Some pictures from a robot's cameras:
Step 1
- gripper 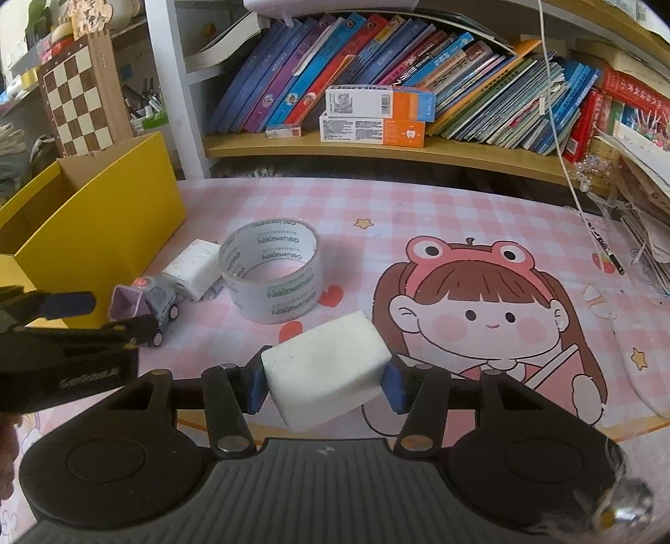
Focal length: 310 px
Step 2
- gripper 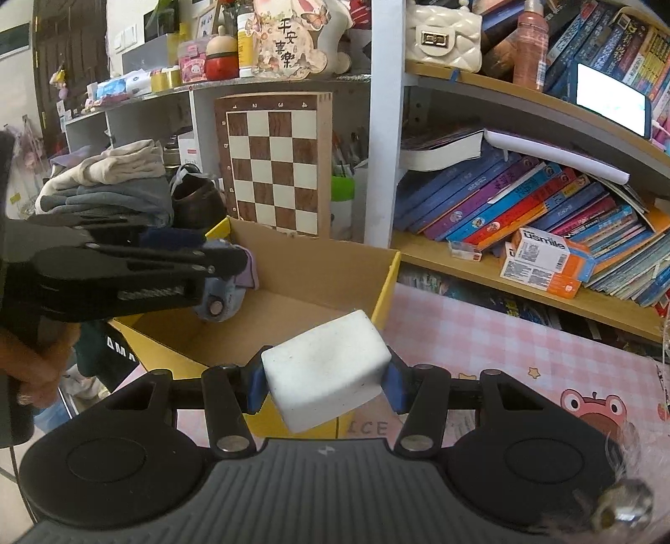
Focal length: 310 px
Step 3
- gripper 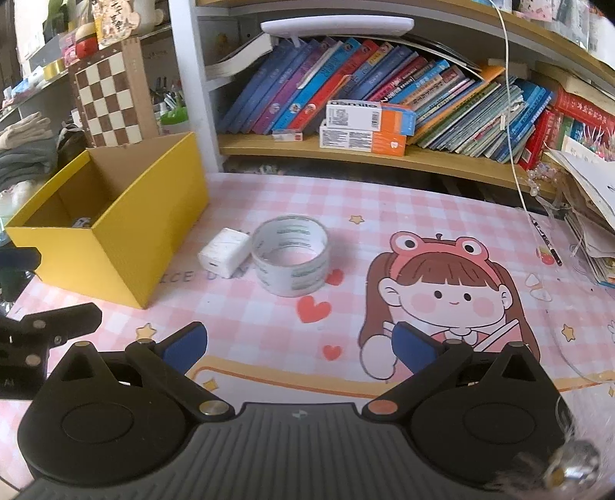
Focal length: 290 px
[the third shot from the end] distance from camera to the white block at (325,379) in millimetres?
106 mm
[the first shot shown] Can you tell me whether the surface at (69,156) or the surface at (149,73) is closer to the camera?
the surface at (69,156)
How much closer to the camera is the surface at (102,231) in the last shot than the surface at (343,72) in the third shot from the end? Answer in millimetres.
151 mm
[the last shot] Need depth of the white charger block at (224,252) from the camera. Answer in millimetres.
306 mm
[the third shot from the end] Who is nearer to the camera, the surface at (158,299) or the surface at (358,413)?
the surface at (358,413)
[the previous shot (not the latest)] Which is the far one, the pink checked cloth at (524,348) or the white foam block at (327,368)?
the pink checked cloth
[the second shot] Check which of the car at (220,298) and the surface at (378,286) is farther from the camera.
the surface at (378,286)
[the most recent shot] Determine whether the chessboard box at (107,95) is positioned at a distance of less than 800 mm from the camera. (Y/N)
Y
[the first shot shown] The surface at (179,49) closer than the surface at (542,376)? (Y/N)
N
